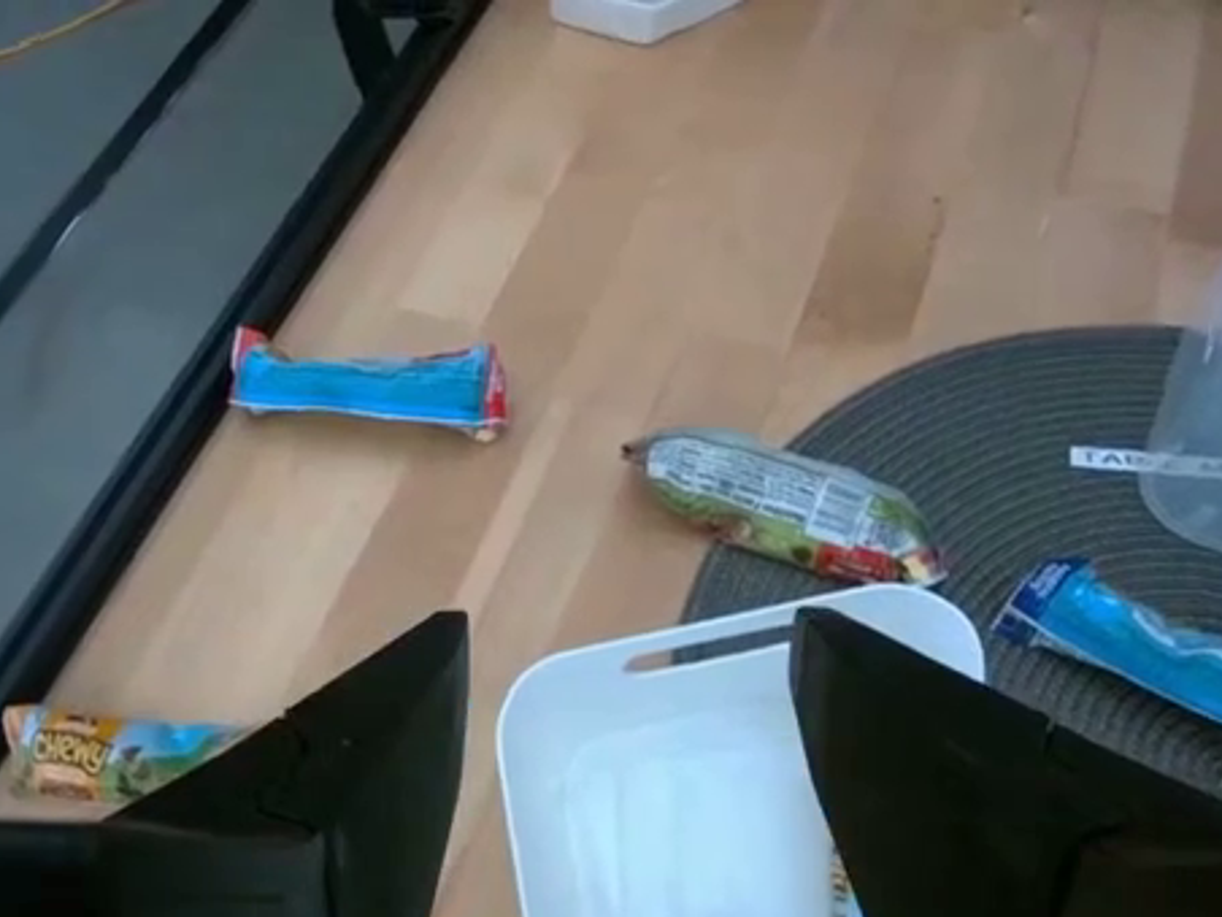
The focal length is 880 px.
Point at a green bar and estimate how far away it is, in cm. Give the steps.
Location: (788, 507)
Edge pixels: (621, 451), (934, 555)
Apparent size = √((934 - 621)² + (555 - 451)²) = 330 px
Actual size ≈ 12.3 cm
Distance = focal length · actual size / apparent size = 880 · 12.3 / 330 = 32.8 cm
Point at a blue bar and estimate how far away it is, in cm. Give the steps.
Location: (371, 385)
Edge pixels: (234, 376), (507, 395)
Apparent size = √((507 - 234)² + (395 - 376)²) = 274 px
Actual size ≈ 12.6 cm
Distance = focal length · actual size / apparent size = 880 · 12.6 / 274 = 40.5 cm
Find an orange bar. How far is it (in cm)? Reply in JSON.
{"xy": [106, 750], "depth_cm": 33.2}
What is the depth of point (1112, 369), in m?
0.368
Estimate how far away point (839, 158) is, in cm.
44.9
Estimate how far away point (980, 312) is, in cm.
39.2
